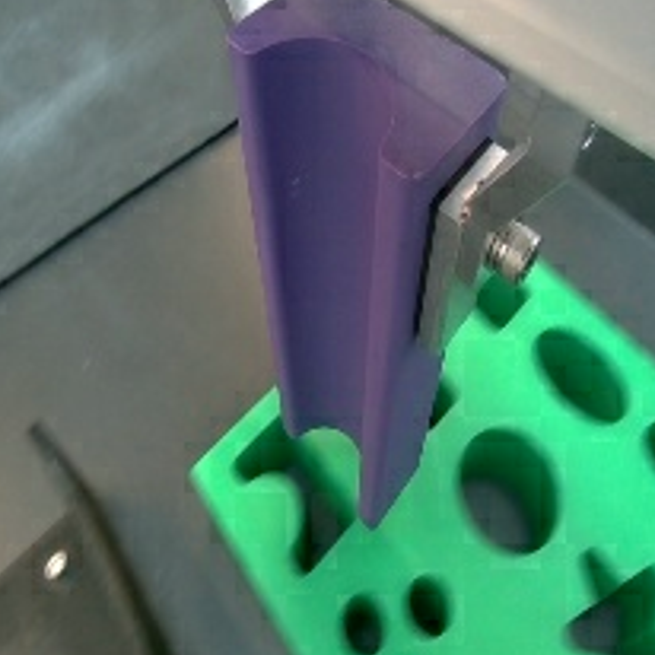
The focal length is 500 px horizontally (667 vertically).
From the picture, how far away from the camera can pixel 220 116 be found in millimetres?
459

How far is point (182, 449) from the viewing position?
320mm

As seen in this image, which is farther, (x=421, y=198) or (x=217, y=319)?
(x=217, y=319)

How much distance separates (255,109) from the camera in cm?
12.6

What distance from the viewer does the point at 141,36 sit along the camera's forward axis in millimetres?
429

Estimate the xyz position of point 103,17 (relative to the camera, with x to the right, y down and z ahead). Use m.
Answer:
(-0.188, -0.195, 0.415)

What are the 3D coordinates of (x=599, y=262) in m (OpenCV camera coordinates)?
(0.210, -0.038, 0.381)

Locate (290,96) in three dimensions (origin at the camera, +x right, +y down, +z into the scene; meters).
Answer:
(-0.009, -0.043, 0.125)

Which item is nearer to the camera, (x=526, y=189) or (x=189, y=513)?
(x=526, y=189)

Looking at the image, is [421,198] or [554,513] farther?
[554,513]

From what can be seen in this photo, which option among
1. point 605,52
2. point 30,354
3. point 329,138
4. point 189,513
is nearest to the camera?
point 605,52

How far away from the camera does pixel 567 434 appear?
0.263 m

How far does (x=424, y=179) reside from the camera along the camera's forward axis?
0.098 meters

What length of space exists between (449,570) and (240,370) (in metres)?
0.175

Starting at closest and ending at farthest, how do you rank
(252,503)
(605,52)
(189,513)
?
(605,52) < (252,503) < (189,513)

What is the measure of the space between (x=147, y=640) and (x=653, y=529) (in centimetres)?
24.4

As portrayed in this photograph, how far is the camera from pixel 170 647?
0.875 ft

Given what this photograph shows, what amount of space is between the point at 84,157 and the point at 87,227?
44mm

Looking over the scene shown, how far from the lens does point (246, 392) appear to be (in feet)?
1.106

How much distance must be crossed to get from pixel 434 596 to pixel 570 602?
2.44 inches

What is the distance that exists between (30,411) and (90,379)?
0.042m

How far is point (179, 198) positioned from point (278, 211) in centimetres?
30.6

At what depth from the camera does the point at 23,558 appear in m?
0.285
